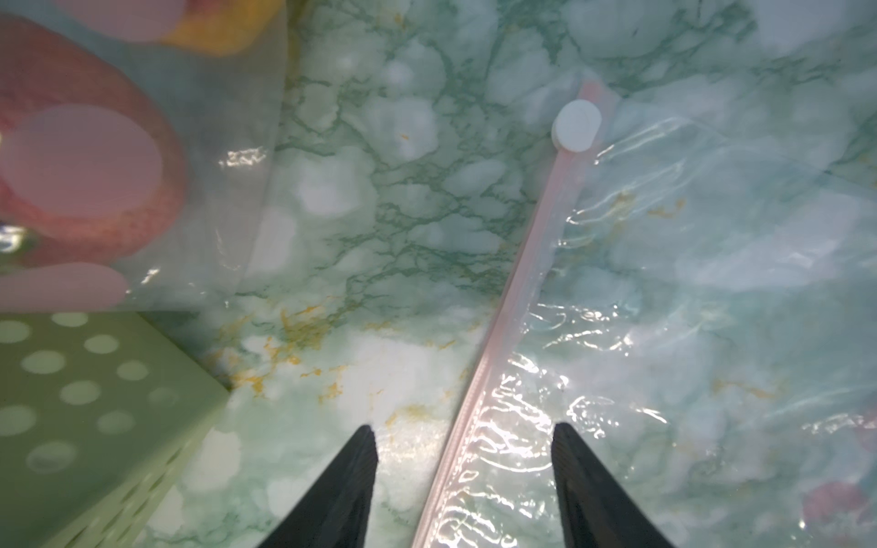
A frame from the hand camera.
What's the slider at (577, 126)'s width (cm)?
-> 1.6 centimetres.
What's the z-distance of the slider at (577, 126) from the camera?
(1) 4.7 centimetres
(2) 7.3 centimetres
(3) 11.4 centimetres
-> 3
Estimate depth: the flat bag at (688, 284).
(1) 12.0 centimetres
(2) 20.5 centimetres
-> 1
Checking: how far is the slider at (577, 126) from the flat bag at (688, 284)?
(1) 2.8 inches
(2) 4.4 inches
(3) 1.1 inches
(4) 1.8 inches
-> 1
